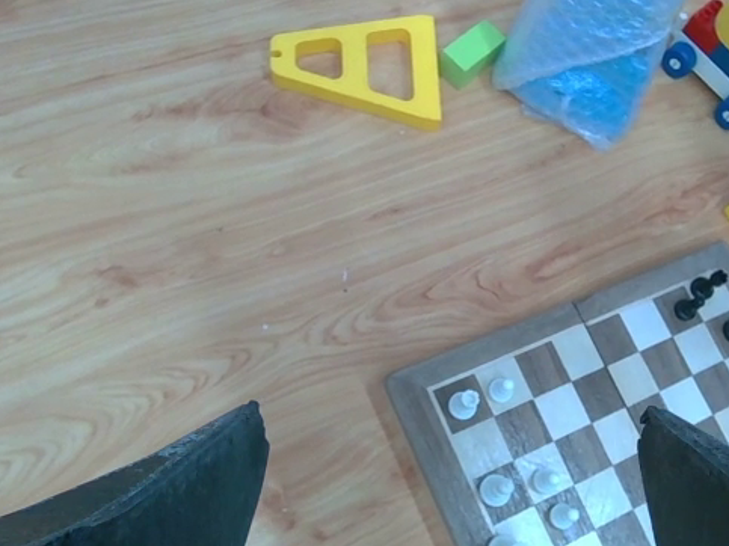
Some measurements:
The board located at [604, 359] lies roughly 12.5 inches from the fingertips.
